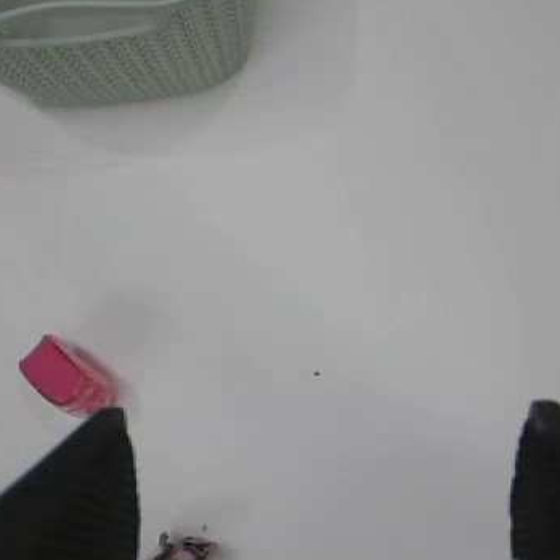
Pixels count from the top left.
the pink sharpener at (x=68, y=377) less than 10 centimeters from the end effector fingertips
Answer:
no
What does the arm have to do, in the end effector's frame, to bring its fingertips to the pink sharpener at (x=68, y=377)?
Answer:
10.1 centimeters left; 10.6 centimeters down; 18.2 centimeters forward
